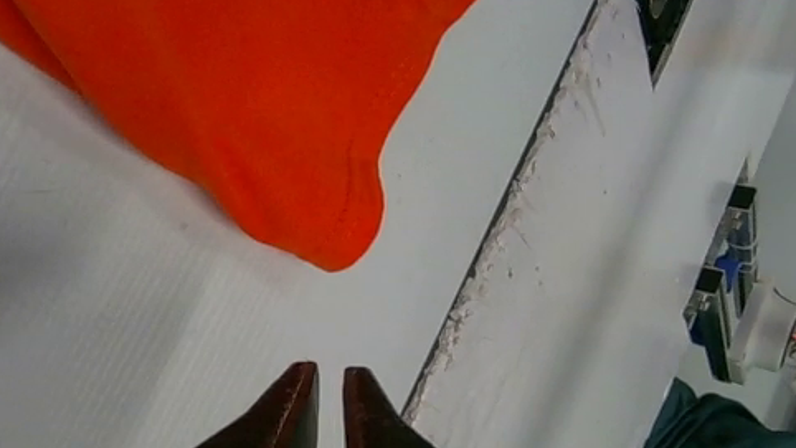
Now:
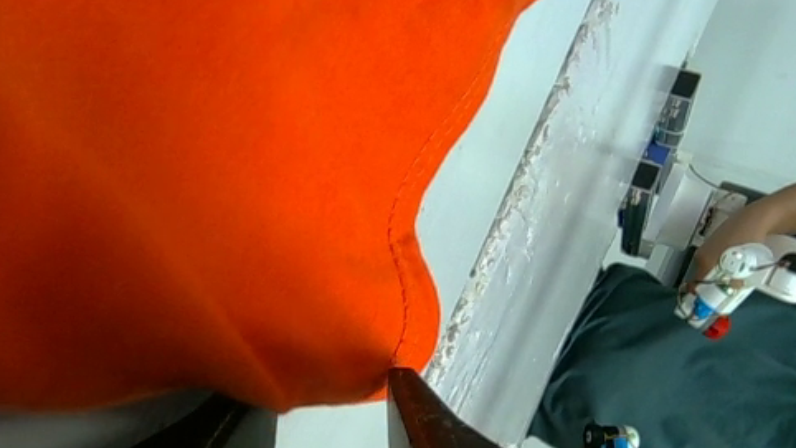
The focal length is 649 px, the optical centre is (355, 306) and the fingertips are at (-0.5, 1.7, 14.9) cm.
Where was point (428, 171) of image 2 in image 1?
[383, 120]
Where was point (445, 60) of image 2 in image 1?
[377, 36]
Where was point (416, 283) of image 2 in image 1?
[364, 189]
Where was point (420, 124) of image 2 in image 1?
[367, 80]
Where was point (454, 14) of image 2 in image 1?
[373, 6]
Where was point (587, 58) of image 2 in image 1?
[570, 115]
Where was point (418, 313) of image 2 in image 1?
[361, 211]
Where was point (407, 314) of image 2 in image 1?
[349, 203]
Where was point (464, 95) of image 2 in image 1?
[399, 66]
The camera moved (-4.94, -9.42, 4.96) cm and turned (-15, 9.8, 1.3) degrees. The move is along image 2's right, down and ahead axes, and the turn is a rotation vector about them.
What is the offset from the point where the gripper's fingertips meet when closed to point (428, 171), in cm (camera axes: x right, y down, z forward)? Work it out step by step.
In image 1: (383, 120)
Lens distortion: small
With the camera's turn undone = (383, 120) rotated by (15, -9.8, -1.3) degrees = (261, -86)
Shift in y = -86 − 171 = -257 px
Pixels from centre = -86 − 306 = -392 px
Depth = (focal length × move down − pixels from centre × move ahead) / shift = (649 × (-9.42) − (-392) × 4.96) / (-257) = (-6113.58 − (-1944.32)) / (-257) = -4169.26 / (-257) = 16.2 cm
Right of the camera = (x − centre x) × depth / focal length = (428 − 355) × 16.2 / 649 = 1.8 cm
Down from the camera = (y − centre y) × depth / focal length = (171 − 306) × 16.2 / 649 = -3.4 cm
Offset = (right, down, depth) − fingertips = (1.8, -3.4, 16.2) − (-0.5, 1.7, 14.9) = (2.3, -5.1, 1.3) cm
Between the fingers? no
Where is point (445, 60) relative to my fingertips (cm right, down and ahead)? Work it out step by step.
In image 1: (377, 36)
Lens distortion: small
With the camera's turn undone = (377, 36) rotated by (15, -9.8, -1.3) degrees = (250, -198)
Shift in y = -198 − 60 = -258 px
Pixels from centre = -198 − 306 = -504 px
Depth = (focal length × move down − pixels from centre × move ahead) / shift = (649 × (-9.42) − (-504) × 4.96) / (-258) = (-6113.58 − (-2499.84)) / (-258) = -3613.74 / (-258) = 14.0 cm
Right of the camera = (x − centre x) × depth / focal length = (445 − 355) × 14.0 / 649 = 1.9 cm
Down from the camera = (y − centre y) × depth / focal length = (60 − 306) × 14.0 / 649 = -5.3 cm
Offset = (right, down, depth) − fingertips = (1.9, -5.3, 14.0) − (-0.5, 1.7, 14.9) = (2.4, -7.0, -0.9) cm
Between the fingers? no
